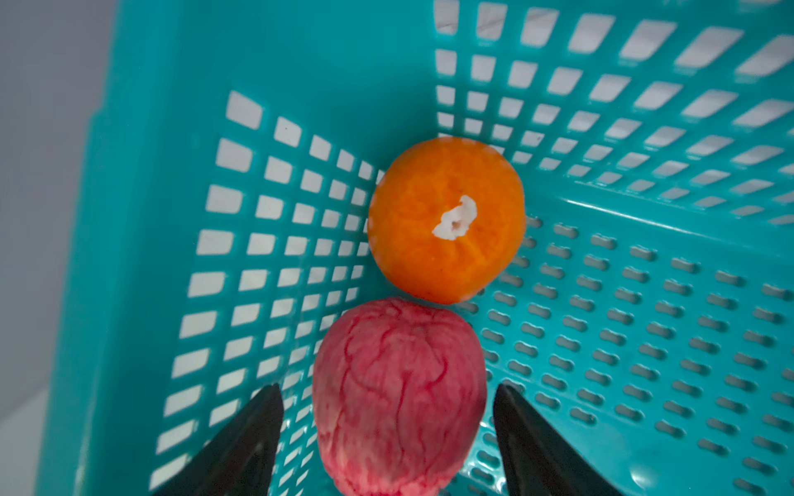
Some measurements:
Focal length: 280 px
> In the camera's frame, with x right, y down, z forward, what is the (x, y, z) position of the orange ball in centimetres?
(2.1, -0.8, 10.1)
